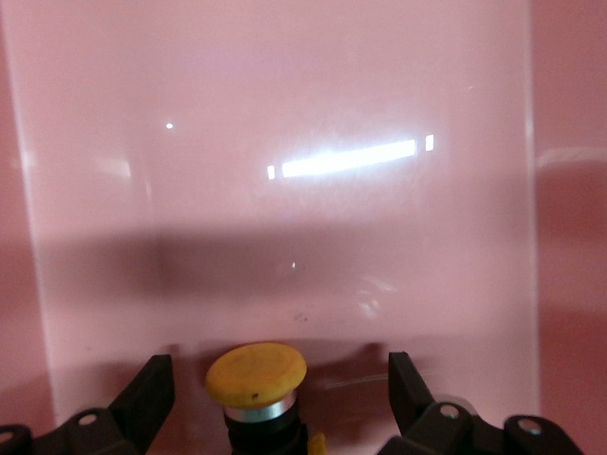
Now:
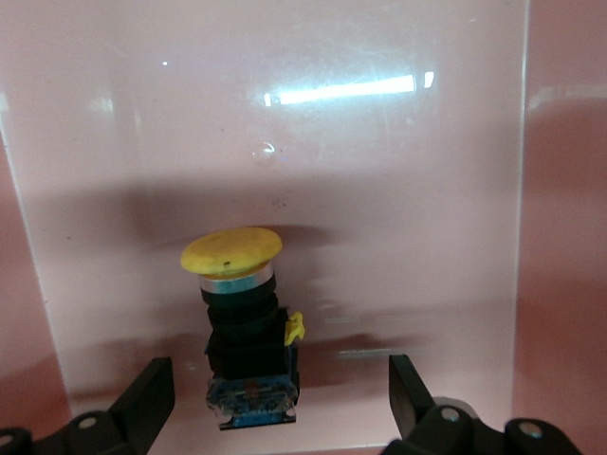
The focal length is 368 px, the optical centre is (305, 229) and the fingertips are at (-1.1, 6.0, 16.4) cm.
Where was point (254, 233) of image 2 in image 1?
[278, 353]
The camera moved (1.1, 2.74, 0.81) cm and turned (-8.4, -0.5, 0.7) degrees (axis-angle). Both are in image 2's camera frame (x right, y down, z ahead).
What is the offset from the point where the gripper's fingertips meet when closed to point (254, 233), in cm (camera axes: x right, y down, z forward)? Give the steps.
Match in image 1: (278, 353)
Lens distortion: small
Without the rotation = (278, 353) rotated by (8.4, 0.5, -0.7) degrees = (283, 296)
Shift in y = 296 - 233 = 63 px
Pixels from centre = 296 - 229 = 67 px
Depth = (focal length * move down - pixels from centre * move ahead) / shift = (368 * 2.74 - 67 * 0.81) / 63 = (1008.32 - 54.27) / 63 = 954.05 / 63 = 15.1 cm
Right of the camera = (x - centre x) * depth / focal length = (254 - 305) * 15.1 / 368 = -2.1 cm
Down from the camera = (y - centre y) * depth / focal length = (233 - 229) * 15.1 / 368 = 0.2 cm
From the fingertips = (right, down, depth) - fingertips = (-2.1, 0.2, 15.1) - (-1.1, 6.0, 16.4) = (-1.0, -5.8, -1.3) cm
Between the fingers? no
